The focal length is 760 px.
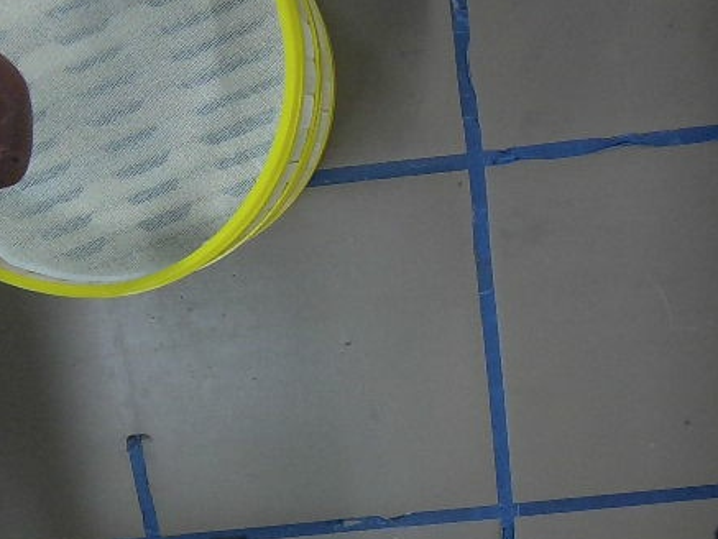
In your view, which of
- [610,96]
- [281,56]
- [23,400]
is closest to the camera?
[281,56]

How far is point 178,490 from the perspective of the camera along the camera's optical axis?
0.53m

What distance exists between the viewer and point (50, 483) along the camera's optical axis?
0.54 m

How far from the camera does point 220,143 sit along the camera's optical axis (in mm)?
392

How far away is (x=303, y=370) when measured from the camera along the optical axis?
1.653 ft

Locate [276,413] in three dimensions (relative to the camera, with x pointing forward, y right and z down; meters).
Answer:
(0.512, -0.054, 0.095)

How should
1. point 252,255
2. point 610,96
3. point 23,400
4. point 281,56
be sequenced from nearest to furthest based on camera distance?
point 281,56 → point 610,96 → point 252,255 → point 23,400

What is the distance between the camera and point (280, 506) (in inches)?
20.68

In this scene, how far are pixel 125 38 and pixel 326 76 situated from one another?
4.14 inches

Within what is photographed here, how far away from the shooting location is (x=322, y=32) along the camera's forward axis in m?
0.44

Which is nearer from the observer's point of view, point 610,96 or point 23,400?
point 610,96

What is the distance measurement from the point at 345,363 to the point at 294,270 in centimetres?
7.0

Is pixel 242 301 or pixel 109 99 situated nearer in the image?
pixel 109 99

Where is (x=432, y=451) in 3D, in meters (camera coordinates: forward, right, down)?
(0.507, 0.049, 0.121)

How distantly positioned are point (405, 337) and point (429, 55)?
177mm

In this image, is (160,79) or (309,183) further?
(309,183)

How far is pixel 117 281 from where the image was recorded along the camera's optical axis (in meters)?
0.39

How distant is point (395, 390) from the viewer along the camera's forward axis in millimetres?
501

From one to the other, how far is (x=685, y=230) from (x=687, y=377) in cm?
9.6

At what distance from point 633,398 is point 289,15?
1.054 ft

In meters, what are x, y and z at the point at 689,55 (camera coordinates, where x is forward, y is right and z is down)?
(0.441, 0.196, -0.128)

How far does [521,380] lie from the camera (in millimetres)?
491

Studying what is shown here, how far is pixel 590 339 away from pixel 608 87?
157 millimetres
